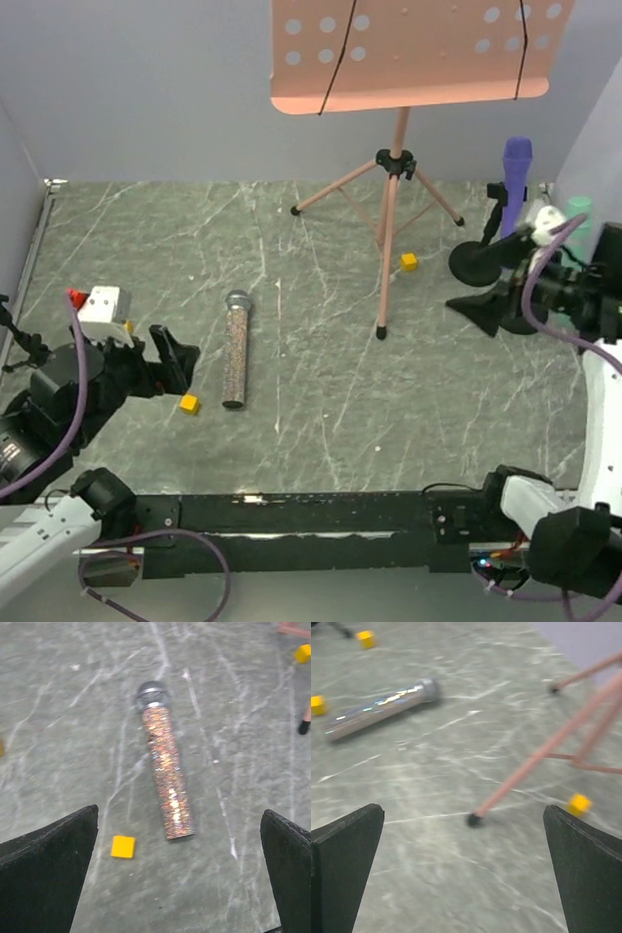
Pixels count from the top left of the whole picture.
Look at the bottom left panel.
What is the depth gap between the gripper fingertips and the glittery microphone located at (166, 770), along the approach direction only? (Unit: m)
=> 0.166 meters
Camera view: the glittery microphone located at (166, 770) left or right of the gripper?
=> left
